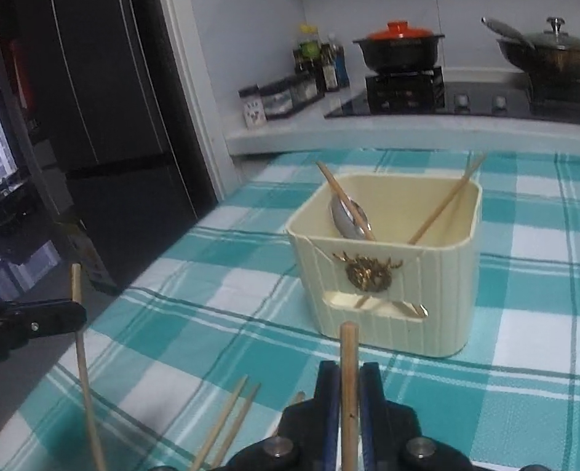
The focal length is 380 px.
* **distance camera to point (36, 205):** 158.2 inches.
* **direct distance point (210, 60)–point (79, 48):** 21.1 inches.
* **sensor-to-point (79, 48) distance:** 39.0 inches.
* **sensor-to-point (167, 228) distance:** 47.7 inches.
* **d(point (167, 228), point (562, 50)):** 47.9 inches.
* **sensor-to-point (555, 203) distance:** 18.5 inches.
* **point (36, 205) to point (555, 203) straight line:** 200.8 inches.
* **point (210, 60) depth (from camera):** 34.6 inches.
